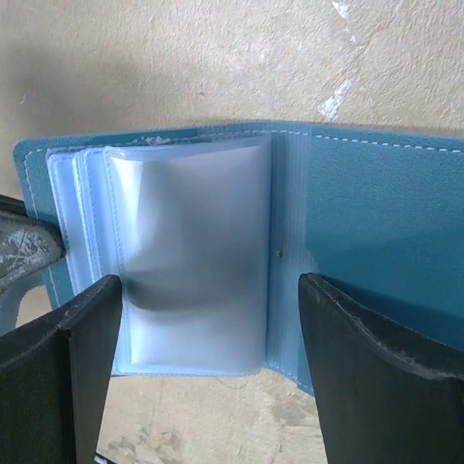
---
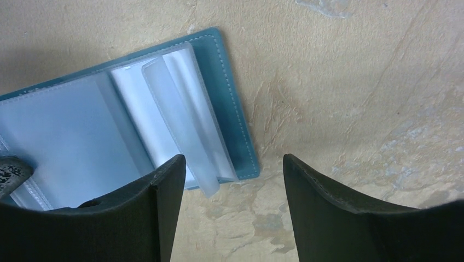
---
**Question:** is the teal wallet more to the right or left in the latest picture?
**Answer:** left

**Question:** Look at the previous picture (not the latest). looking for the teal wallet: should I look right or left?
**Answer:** right

